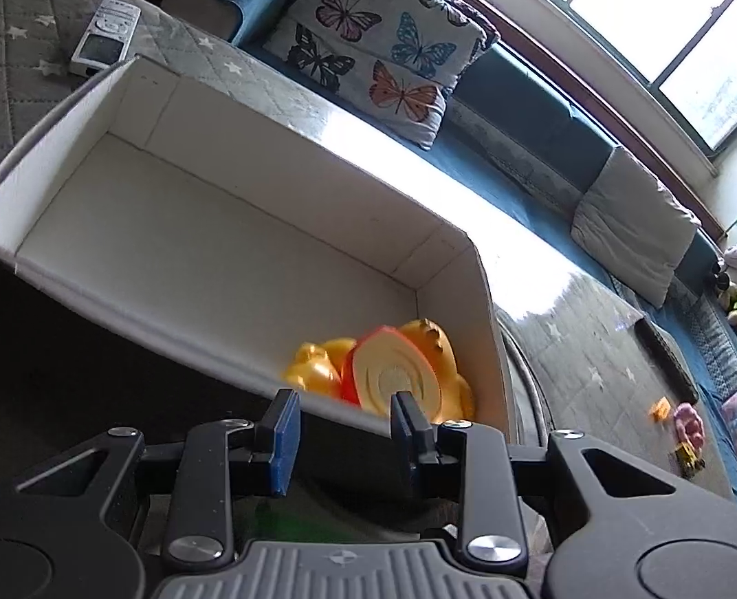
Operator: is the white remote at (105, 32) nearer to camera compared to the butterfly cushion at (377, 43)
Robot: yes
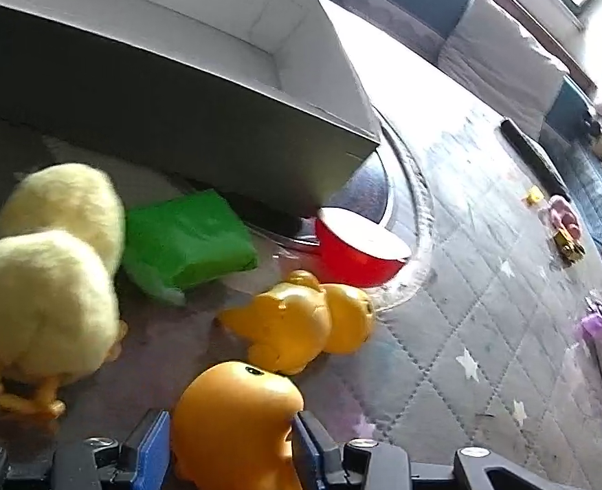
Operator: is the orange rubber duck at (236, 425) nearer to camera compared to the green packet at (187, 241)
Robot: yes
